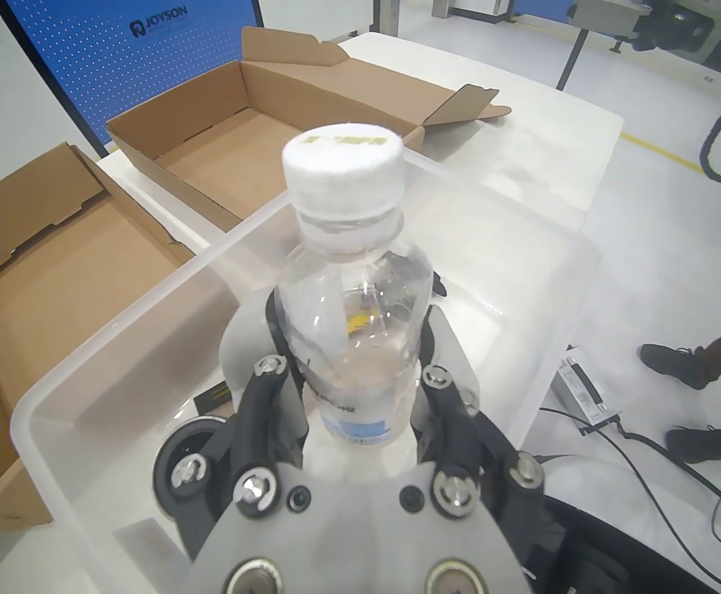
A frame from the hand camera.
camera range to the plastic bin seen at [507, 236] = 203 millimetres.
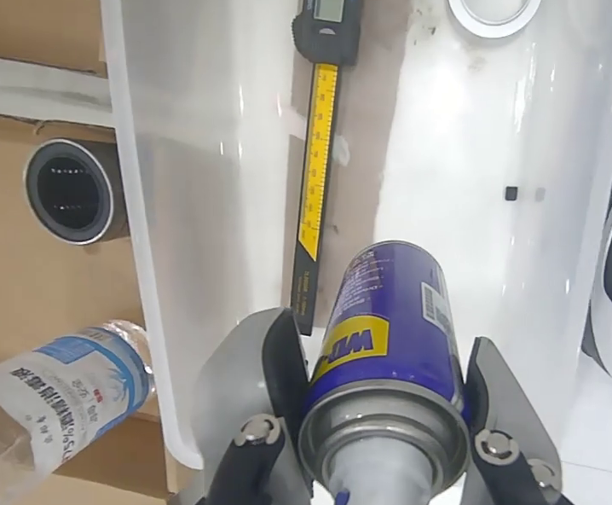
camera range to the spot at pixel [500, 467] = 74 millimetres.
